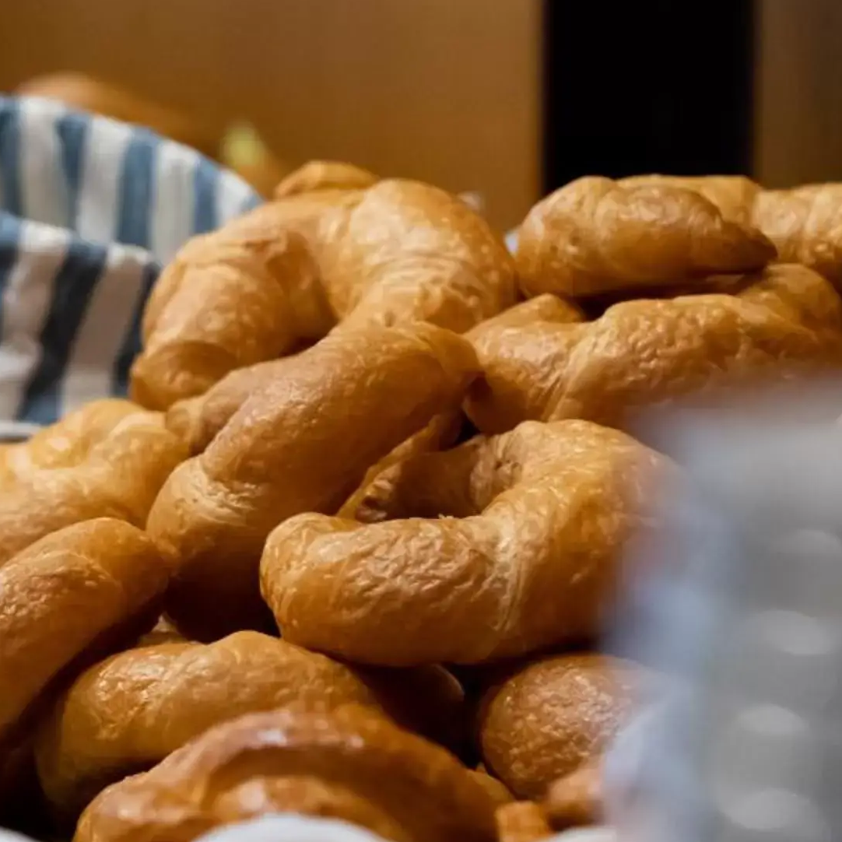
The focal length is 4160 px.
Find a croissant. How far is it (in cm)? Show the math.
Location: (198, 701)
Opposite edges: (34, 738), (445, 673)
Span in pixels = √((445 − 34)² + (738 − 673)²) = 416 px
Real span ≈ 13.1 cm
Distance = focal length × real span / span in pixels = 4160 × 13.1 / 416 = 131.0 cm
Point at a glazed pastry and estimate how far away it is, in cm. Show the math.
Location: (289, 783)
Opposite edges: (83, 815), (475, 773)
Span in pixels = √((475 − 83)² + (815 − 773)²) = 394 px
Real span ≈ 10.7 cm
Distance = focal length × real span / span in pixels = 4160 × 10.7 / 394 = 113.0 cm
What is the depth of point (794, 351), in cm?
136.9
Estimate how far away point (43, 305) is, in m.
1.96
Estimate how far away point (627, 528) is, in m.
1.30
